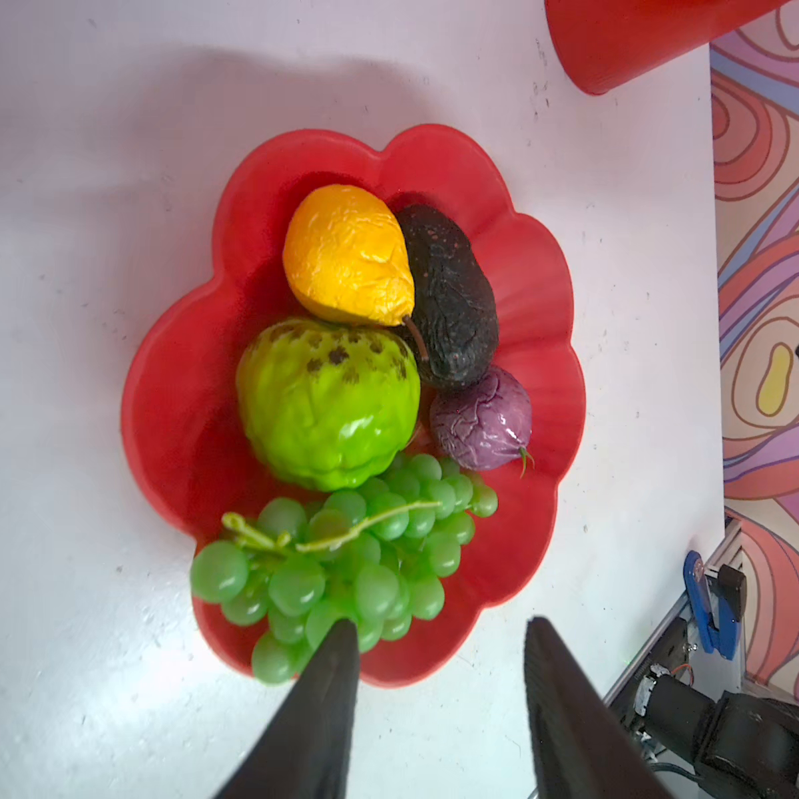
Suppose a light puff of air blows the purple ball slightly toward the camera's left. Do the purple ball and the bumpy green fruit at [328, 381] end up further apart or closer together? closer together
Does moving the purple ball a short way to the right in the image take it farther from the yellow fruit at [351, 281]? yes
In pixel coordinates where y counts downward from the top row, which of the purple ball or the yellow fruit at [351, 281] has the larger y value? the purple ball
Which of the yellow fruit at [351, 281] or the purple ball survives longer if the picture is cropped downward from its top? the purple ball
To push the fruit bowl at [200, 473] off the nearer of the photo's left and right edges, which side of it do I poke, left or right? right
